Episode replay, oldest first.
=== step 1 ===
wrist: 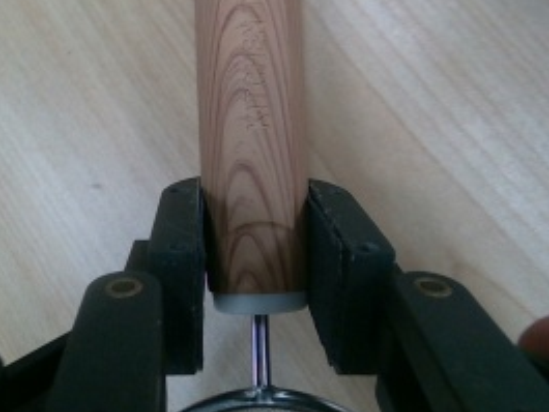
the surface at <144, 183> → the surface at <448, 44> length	3.2 inches
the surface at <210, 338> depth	4.7 inches
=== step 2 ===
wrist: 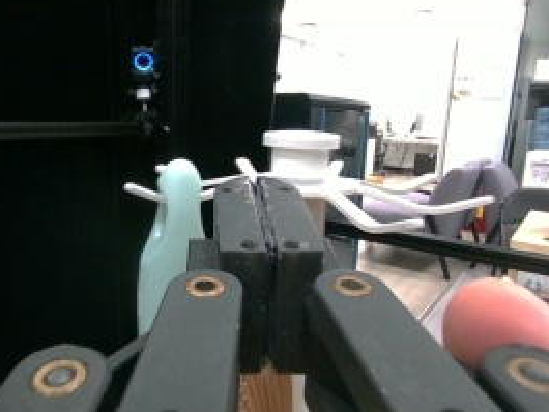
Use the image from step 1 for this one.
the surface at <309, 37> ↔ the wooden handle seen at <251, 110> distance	1.4 inches
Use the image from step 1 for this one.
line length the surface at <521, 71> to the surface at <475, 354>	2.8 inches
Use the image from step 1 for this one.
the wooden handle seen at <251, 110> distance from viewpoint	3.5 inches
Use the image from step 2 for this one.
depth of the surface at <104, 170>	50.3 inches
